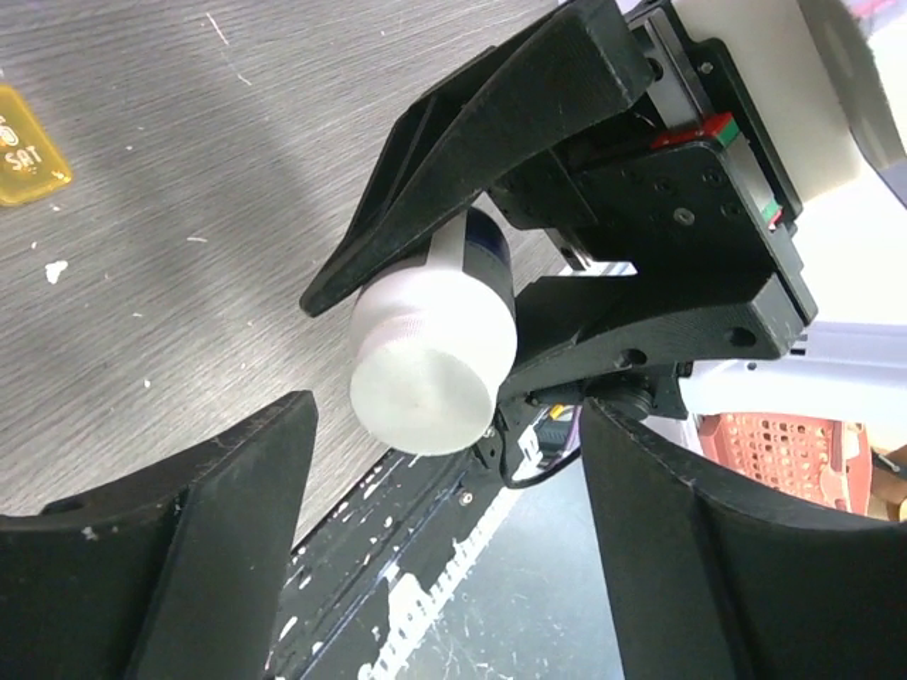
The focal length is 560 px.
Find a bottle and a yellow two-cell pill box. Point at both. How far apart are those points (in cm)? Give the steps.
Bottle: pixel (432, 326), depth ≈ 14.0 cm
Yellow two-cell pill box: pixel (36, 170), depth ≈ 21.5 cm
Difference across the image ≈ 17.0 cm
Depth difference = 21.5 - 14.0 = 7.5 cm
Total distance = √(difference across the image² + depth difference²) = √(17.0² + 7.5²) = 18.6 cm
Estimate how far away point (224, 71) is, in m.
0.294
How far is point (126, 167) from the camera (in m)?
0.260
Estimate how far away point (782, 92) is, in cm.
11.7
